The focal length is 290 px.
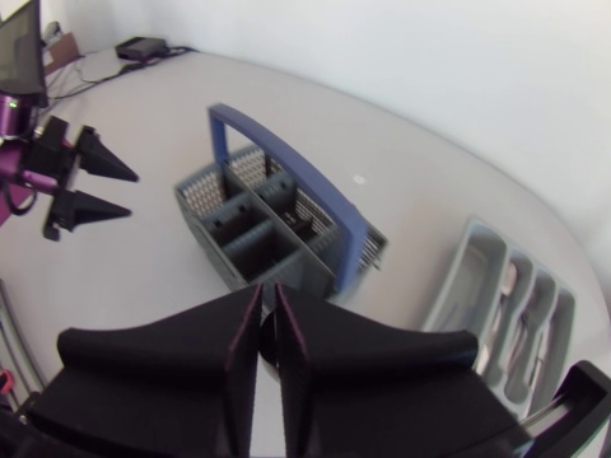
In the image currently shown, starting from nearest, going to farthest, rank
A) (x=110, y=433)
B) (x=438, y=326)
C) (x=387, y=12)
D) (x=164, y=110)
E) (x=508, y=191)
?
(x=110, y=433), (x=438, y=326), (x=387, y=12), (x=508, y=191), (x=164, y=110)

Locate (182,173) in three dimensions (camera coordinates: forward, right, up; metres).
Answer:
(0.500, -0.229, 0.103)

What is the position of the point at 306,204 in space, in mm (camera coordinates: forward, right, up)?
(356, 1, 30)

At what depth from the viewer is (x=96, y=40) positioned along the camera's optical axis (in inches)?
44.44

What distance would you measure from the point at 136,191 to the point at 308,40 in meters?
0.562

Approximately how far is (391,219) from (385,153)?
0.170m

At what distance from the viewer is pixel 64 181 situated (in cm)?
23.6

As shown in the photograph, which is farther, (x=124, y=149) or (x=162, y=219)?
(x=124, y=149)

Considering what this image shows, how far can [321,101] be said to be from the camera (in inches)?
26.20

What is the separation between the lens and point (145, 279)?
1.241ft

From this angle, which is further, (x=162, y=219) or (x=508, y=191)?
(x=508, y=191)

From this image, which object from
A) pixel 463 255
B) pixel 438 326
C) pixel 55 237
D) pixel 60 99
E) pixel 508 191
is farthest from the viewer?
pixel 60 99

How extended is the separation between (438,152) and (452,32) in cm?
27.3

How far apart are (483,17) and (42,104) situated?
1178mm

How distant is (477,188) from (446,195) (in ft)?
0.325

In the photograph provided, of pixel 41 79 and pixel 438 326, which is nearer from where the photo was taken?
pixel 438 326

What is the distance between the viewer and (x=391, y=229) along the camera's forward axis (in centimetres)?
46.1

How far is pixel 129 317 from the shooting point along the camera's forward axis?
1.123 feet

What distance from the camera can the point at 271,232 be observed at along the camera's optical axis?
309mm

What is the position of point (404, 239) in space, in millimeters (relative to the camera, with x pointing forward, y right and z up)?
(452, 161, -19)

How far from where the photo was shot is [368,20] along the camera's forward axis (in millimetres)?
522

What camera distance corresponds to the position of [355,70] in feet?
2.102

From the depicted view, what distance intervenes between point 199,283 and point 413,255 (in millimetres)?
326
